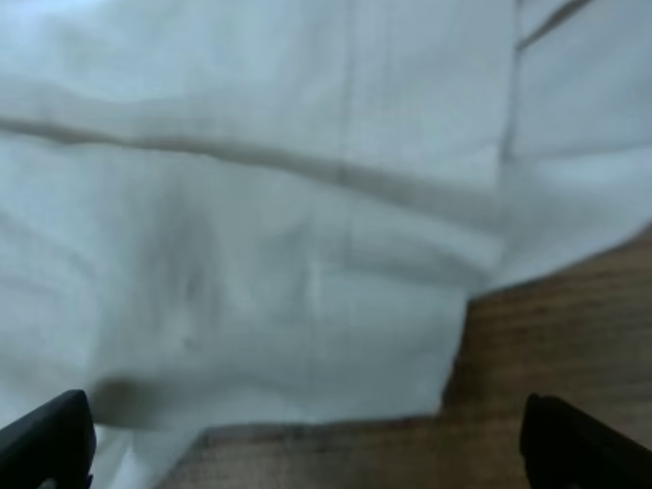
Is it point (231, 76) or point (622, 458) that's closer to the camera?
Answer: Point (622, 458)
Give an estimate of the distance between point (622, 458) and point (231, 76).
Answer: Approximately 93 mm
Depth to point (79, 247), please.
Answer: Approximately 113 mm
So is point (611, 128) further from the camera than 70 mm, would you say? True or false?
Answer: True
